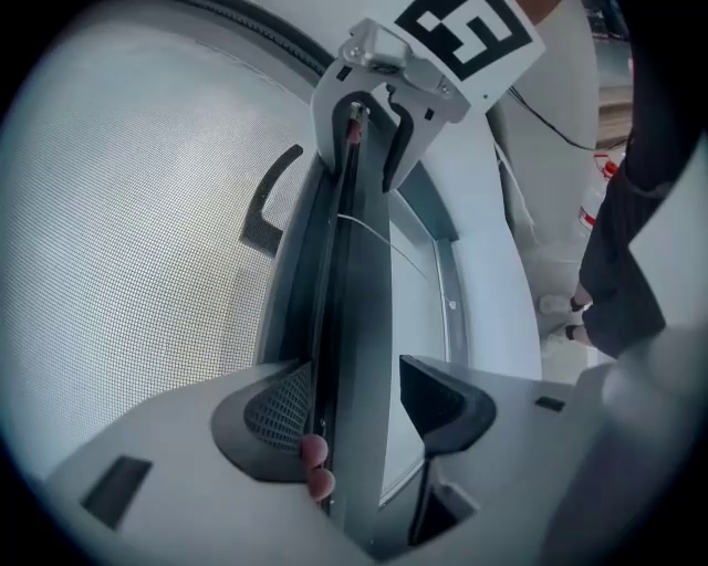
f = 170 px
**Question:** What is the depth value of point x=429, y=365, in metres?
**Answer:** I'd say 0.07 m.

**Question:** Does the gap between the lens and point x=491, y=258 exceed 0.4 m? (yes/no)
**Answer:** yes

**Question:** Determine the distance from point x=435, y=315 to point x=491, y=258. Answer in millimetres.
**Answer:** Estimated: 400 mm.

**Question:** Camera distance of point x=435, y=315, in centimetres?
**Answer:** The camera is 62 cm from point x=435, y=315.

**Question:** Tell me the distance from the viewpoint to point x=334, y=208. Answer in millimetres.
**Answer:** Roughly 127 mm from the viewpoint.

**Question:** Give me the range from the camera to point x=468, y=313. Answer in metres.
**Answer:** About 0.63 m from the camera.

